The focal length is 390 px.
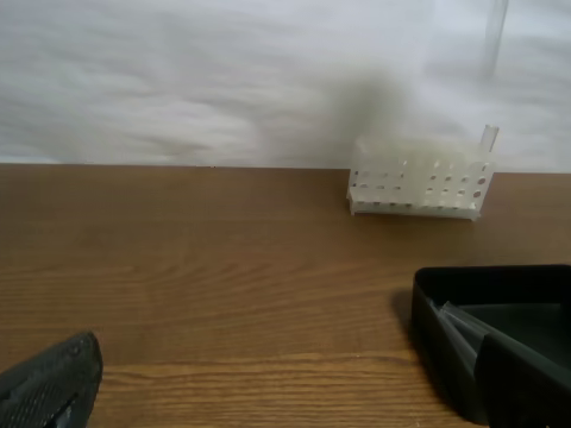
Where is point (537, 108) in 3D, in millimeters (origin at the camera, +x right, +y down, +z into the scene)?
(423, -177, 641)

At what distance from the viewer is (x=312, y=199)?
1.831 ft

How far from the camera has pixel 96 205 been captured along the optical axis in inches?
19.88

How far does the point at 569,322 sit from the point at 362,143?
298 millimetres

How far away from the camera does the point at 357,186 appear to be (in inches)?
19.99

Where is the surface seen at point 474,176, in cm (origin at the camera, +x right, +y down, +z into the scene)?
(24.5, -4.9, 49.7)

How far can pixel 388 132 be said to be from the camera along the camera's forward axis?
2.077 feet

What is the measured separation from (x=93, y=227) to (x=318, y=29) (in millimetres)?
403

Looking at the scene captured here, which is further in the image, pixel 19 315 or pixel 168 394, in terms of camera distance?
pixel 19 315

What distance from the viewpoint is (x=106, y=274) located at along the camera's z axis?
38.9 cm

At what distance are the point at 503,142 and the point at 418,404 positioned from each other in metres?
0.546

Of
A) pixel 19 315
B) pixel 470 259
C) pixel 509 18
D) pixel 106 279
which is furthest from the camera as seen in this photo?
pixel 509 18

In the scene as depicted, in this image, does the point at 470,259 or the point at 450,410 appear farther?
the point at 470,259

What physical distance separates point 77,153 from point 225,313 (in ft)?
1.351

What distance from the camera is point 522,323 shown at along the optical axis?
1.189 feet

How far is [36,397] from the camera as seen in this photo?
7.4 cm

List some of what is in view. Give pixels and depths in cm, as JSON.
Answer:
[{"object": "rack", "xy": [420, 178], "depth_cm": 49.9}]

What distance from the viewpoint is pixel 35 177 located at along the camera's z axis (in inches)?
22.05
